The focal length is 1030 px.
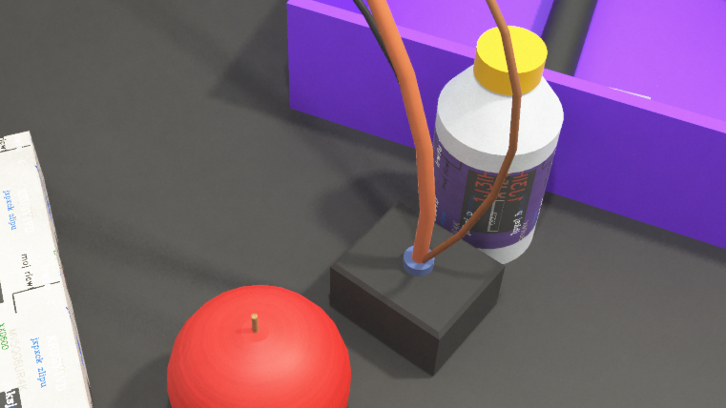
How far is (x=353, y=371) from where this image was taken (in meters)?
0.47

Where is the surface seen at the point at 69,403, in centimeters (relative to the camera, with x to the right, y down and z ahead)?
(-12.0, 8.2, 41.8)

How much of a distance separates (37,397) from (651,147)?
0.993 ft

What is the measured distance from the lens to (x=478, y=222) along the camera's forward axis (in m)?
0.49

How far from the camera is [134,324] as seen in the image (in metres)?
0.49

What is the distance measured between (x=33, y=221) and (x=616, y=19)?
368mm

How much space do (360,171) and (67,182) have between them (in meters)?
0.15

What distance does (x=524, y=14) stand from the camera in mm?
637

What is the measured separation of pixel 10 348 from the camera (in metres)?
0.43

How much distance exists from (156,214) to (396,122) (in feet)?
0.45

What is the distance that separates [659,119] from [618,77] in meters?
0.12

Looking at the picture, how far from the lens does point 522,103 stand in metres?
0.45

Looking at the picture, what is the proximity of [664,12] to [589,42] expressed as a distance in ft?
0.19

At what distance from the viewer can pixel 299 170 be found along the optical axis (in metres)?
0.55

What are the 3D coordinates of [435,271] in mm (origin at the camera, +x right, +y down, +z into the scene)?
(33, 31, 470)

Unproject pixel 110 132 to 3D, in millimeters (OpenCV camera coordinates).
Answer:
(-140, -40, 567)

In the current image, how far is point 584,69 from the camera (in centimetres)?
60.7

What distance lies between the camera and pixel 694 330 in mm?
496
